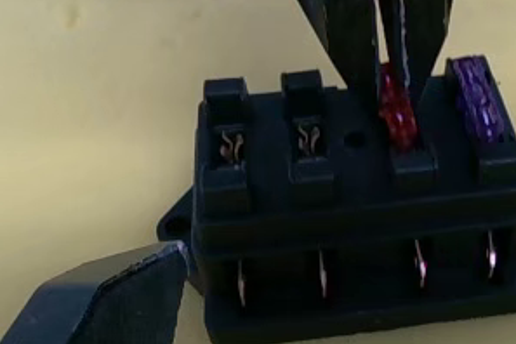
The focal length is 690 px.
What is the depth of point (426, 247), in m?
0.124
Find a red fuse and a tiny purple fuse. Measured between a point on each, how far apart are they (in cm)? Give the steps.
Red fuse: pixel (395, 108), depth ≈ 12.0 cm
Tiny purple fuse: pixel (480, 108), depth ≈ 12.1 cm
Gap in the image plane ≈ 1.5 cm
Depth gap = 12.1 − 12.0 = 0.1 cm
Straight-line distance = √(gap in the image plane² + depth gap²) = √(1.5² + 0.1²) = 1.5 cm
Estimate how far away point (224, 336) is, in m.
0.123
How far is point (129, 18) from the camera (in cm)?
18.6
